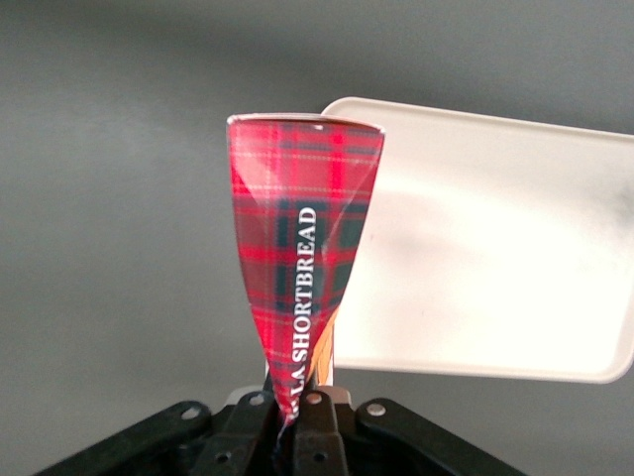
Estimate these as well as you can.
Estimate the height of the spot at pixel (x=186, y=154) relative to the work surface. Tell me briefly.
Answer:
It's 0.0 inches up.
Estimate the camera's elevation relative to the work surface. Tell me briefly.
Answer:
It's 14.7 inches up.
